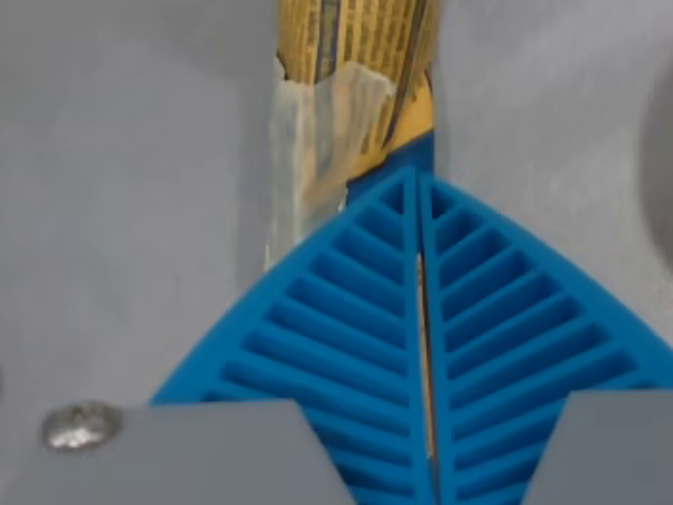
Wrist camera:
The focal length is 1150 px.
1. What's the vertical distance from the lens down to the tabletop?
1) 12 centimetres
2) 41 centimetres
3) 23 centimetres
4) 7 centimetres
3
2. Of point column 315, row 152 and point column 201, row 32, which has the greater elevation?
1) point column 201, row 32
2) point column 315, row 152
2
